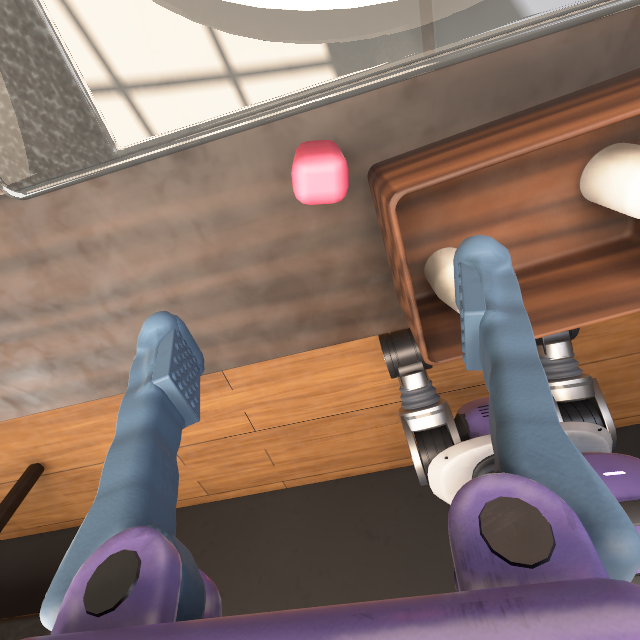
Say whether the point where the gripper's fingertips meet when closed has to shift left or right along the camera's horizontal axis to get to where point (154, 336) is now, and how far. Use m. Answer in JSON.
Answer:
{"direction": "left", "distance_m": 0.057}

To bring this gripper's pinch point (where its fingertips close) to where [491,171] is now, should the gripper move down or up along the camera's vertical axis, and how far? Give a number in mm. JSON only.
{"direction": "up", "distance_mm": 117}

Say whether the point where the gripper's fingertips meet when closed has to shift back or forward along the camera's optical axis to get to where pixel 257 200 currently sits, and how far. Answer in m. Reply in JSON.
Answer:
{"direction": "forward", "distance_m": 0.166}

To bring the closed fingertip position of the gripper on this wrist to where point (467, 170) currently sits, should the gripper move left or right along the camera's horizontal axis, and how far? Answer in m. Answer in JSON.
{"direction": "right", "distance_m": 0.084}

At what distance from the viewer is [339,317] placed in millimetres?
367

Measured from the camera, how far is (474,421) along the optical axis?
0.835 metres

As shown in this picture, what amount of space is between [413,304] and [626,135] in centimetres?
22.5

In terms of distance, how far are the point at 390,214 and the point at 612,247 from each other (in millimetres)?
245

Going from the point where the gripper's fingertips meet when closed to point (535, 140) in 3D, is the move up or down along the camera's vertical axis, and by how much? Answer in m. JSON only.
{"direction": "up", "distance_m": 0.095}

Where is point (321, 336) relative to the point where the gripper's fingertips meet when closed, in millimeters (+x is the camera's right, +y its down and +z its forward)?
(3, 23, 244)

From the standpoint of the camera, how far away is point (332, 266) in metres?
0.336

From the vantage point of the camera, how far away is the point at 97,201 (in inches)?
11.76

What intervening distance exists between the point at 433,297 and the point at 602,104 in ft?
0.595

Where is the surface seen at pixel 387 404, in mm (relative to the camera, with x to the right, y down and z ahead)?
(287, 360, 1497)

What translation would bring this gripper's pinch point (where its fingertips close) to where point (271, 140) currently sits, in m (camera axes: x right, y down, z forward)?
(-0.037, -0.136, 0.141)

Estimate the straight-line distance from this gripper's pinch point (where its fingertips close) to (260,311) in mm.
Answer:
233

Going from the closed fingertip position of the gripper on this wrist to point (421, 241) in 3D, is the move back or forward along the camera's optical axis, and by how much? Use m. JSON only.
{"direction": "forward", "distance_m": 0.185}

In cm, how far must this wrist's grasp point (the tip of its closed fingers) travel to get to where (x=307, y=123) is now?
20.0

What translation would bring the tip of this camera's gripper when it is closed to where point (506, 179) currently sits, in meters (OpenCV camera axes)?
(0.157, -0.112, 0.158)

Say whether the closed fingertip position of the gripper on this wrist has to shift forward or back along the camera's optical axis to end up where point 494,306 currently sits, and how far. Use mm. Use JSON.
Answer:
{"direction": "back", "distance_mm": 44}
